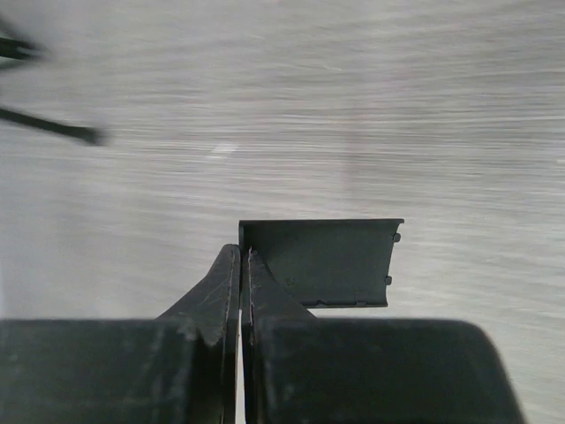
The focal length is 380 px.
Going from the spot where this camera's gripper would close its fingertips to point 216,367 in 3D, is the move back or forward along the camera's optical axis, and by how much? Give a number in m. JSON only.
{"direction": "back", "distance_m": 0.101}

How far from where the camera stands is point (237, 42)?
295mm

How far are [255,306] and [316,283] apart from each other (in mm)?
59

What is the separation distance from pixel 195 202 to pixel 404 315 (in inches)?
7.66

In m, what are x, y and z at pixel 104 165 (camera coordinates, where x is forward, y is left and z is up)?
(0.376, 0.182, 0.047)

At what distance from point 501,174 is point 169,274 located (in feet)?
0.94

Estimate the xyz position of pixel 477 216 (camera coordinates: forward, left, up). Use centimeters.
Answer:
(25.3, -12.3, -0.3)

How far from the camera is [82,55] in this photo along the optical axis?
0.36 meters

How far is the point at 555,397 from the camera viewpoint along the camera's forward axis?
25.5cm

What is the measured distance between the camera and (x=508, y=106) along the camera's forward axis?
0.24 m

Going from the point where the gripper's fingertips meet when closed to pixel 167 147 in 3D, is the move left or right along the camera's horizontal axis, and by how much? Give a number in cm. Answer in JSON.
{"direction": "left", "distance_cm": 8.9}

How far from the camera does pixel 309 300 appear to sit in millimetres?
143

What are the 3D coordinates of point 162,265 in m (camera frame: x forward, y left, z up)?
(0.370, 0.119, -0.053)

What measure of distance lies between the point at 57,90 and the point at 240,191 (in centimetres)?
24.1

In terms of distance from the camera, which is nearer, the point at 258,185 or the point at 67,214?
the point at 258,185

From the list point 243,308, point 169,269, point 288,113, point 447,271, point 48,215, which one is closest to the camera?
point 243,308

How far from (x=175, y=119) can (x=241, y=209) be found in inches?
3.95

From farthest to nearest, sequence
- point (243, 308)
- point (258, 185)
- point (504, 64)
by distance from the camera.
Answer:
point (258, 185) → point (504, 64) → point (243, 308)

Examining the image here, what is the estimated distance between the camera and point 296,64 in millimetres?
281

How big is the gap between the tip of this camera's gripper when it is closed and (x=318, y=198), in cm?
15.3

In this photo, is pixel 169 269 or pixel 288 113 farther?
pixel 169 269

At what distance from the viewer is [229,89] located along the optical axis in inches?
12.03

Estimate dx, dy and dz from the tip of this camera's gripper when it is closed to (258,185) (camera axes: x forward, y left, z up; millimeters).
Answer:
(163, 4, 38)

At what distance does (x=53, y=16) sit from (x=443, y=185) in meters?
0.40

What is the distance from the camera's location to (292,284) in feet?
0.46

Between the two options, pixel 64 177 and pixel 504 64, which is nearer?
pixel 504 64

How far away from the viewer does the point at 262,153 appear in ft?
1.00
